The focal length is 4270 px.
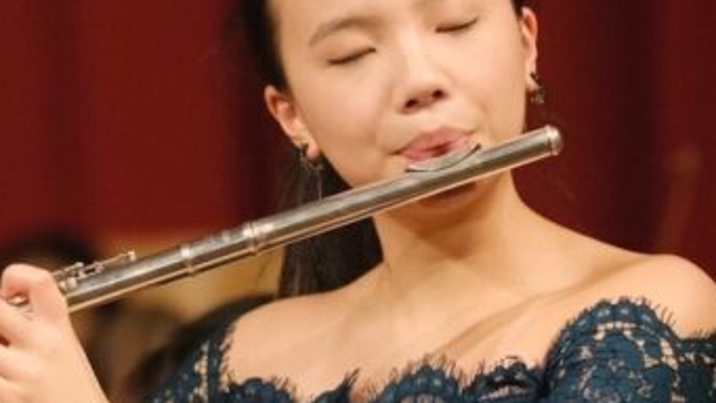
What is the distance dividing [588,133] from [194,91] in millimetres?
983

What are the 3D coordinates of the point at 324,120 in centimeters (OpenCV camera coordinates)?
(-3, -6, 334)

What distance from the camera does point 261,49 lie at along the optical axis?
3579 mm

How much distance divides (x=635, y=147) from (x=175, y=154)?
1105mm

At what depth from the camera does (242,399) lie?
358 cm

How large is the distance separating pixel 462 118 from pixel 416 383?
0.23 meters

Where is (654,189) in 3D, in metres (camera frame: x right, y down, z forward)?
(0.63, -0.02, 9.07)

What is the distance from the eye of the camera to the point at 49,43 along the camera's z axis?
9631 millimetres

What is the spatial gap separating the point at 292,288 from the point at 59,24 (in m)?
5.80

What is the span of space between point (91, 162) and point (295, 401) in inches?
245

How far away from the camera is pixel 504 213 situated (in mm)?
3357

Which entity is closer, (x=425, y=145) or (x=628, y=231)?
(x=425, y=145)

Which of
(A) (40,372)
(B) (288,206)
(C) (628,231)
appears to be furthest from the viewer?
(C) (628,231)

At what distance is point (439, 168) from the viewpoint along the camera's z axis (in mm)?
3171

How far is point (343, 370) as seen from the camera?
137 inches

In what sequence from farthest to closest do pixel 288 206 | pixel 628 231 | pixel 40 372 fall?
pixel 628 231 > pixel 288 206 > pixel 40 372

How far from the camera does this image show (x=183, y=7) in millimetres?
9475

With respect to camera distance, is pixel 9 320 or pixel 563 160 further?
pixel 563 160

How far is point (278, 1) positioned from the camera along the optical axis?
136 inches

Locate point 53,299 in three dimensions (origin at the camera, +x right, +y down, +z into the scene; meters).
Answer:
(-0.21, 0.07, 3.01)

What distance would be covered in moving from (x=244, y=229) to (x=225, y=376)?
1.46 feet

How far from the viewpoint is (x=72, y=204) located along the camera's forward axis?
9.74m

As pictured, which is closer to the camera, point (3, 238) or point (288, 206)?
point (288, 206)
